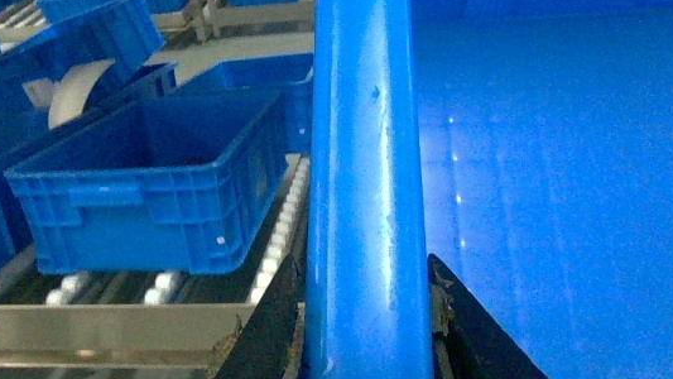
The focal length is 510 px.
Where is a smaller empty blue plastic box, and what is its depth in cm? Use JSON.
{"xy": [154, 178], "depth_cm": 64.9}
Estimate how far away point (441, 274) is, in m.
0.081
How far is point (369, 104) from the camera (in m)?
0.090
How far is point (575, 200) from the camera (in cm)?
23.5
